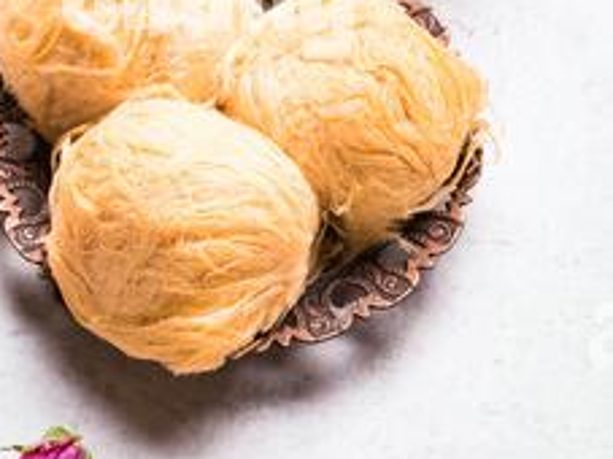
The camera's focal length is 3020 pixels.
How wide should I open the fingers to get around the shredded cotton candy dessert at x=357, y=103? Report lengths in meters. Use a full sentence.

Edge to edge, the shredded cotton candy dessert at x=357, y=103 spans 0.053 m.

Work out how far the shredded cotton candy dessert at x=357, y=103 is from the engraved copper tray at x=325, y=292. Report lengths in meters. Use a full sentence.

Taking depth into account, the shredded cotton candy dessert at x=357, y=103 and the engraved copper tray at x=325, y=292 are 0.043 m apart.

